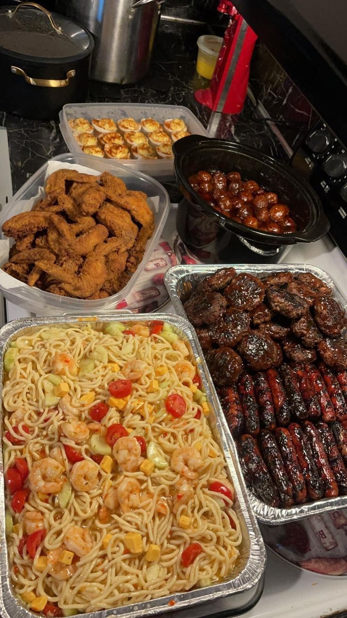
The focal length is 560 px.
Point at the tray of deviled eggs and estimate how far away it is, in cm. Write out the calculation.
Position in the image: (128, 133)
Edges: (59, 125), (207, 134)
Apparent size = sqrt((207 - 59)^2 + (134 - 125)^2) = 148 px
Real size: about 32.5 cm
Distance = focal length * real size / apparent size = 560 * 32.5 / 148 = 123.0 cm
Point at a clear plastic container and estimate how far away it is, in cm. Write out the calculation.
Position in the image: (137, 114)
Edges: (59, 117), (207, 135)
Apparent size = sqrt((207 - 59)^2 + (135 - 117)^2) = 149 px
Real size: about 33.0 cm
Distance = focal length * real size / apparent size = 560 * 33.0 / 149 = 124.0 cm
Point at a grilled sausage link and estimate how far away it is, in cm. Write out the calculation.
Position in the image: (306, 462)
Edges: (293, 422), (318, 499)
Apparent size = sqrt((318 - 293)^2 + (499 - 422)^2) = 81 px
Real size: about 11.9 cm
Distance = focal length * real size / apparent size = 560 * 11.9 / 81 = 82.3 cm
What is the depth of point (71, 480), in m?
0.715
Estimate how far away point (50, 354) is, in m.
0.813
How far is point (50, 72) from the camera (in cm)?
111.0
